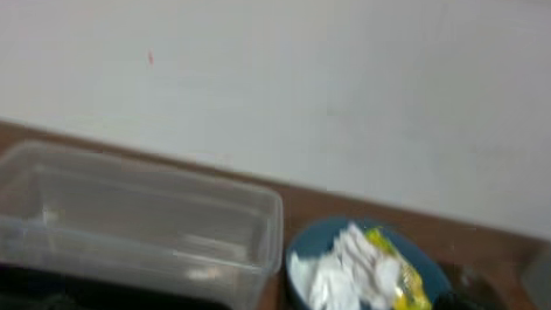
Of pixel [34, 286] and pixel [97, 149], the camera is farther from pixel [97, 149].
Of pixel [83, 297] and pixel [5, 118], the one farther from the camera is pixel [5, 118].
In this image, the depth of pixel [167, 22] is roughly 54.5 cm.
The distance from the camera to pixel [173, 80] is 58.6 cm.
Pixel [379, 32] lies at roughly 54.0 cm from the camera.
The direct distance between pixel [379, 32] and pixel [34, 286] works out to 52.1 cm.
